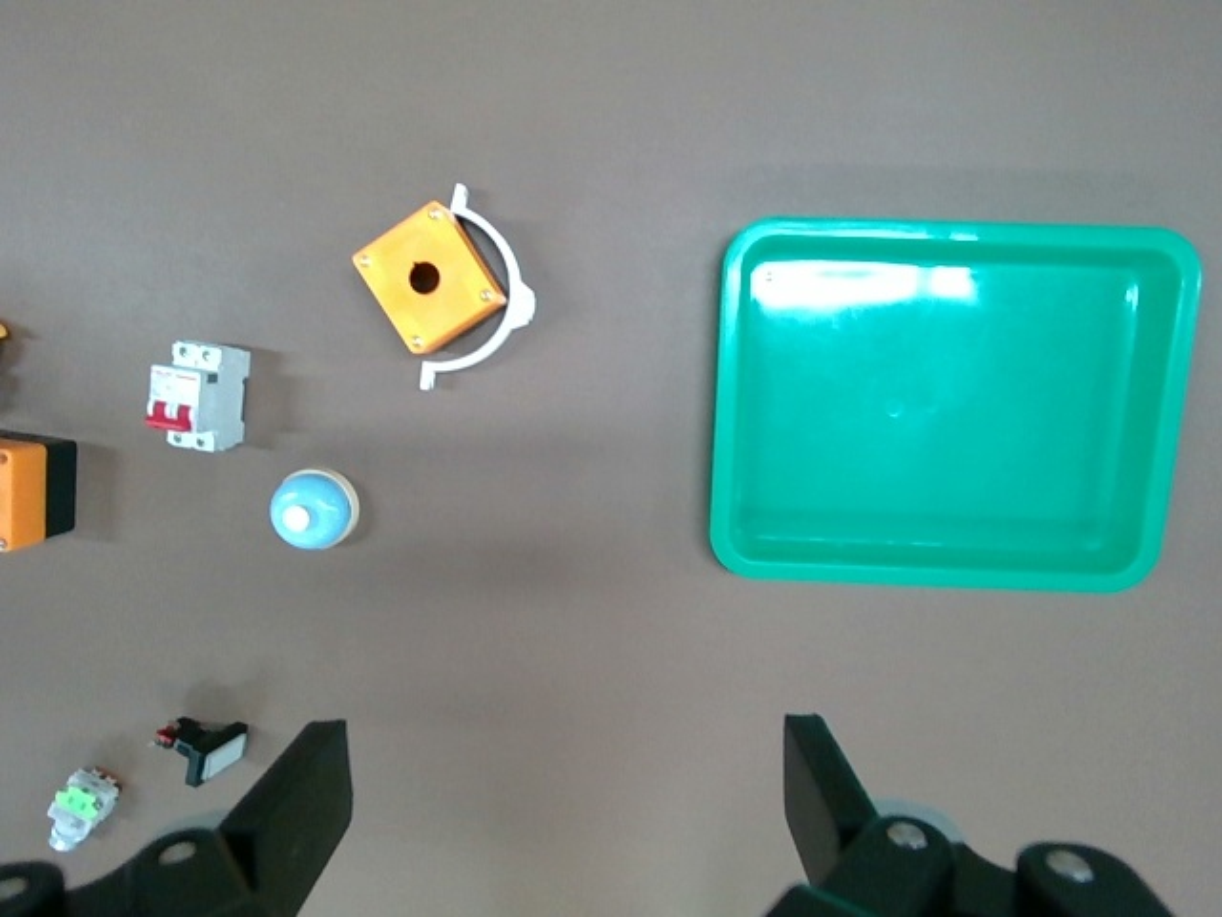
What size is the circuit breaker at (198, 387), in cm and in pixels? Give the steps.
Real size: about 7.8 cm
Edge pixels: (191, 447), (204, 343)
Size in pixels = sqrt((204 - 191)^2 + (447 - 343)^2) = 105 px
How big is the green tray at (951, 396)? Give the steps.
Real size: about 32.8 cm
Edge pixels: (717, 395), (1180, 411)
Size in pixels = sqrt((1180 - 717)^2 + (411 - 395)^2) = 463 px
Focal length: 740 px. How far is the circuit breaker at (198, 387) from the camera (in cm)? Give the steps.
Depth = focal length * real size / size in pixels = 740 * 7.8 / 105 = 55.0 cm
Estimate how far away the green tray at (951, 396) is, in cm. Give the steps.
Depth = focal length * real size / size in pixels = 740 * 32.8 / 463 = 52.4 cm
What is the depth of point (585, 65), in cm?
53.1
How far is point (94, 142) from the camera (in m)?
0.56
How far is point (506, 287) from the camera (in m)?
0.55
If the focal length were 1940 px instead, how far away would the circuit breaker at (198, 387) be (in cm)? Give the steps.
Depth = focal length * real size / size in pixels = 1940 * 7.8 / 105 = 144.1 cm
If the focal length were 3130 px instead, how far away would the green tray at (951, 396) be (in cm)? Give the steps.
Depth = focal length * real size / size in pixels = 3130 * 32.8 / 463 = 221.7 cm
